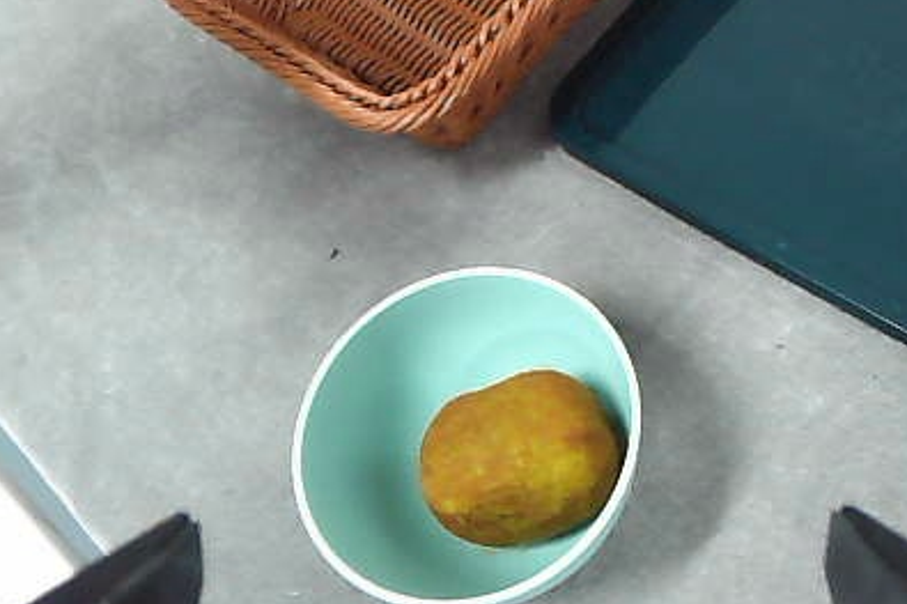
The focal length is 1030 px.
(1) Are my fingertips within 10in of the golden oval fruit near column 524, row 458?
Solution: yes
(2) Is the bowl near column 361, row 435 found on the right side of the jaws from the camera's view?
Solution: no
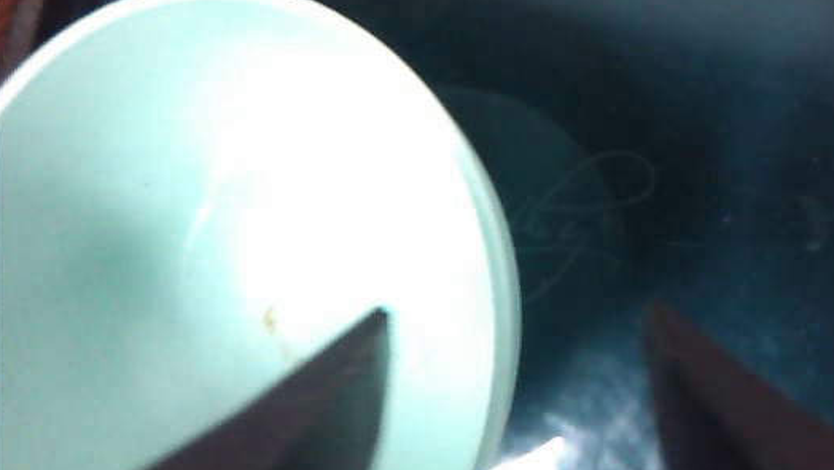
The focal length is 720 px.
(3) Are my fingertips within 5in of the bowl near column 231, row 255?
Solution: yes
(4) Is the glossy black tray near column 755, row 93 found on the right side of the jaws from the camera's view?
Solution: yes
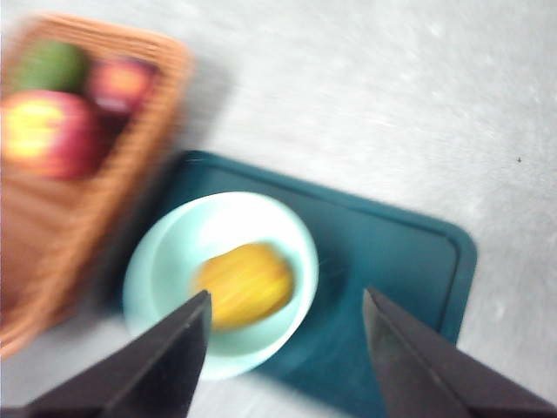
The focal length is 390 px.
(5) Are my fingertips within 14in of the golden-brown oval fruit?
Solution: yes
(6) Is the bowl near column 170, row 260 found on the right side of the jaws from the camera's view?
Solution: no
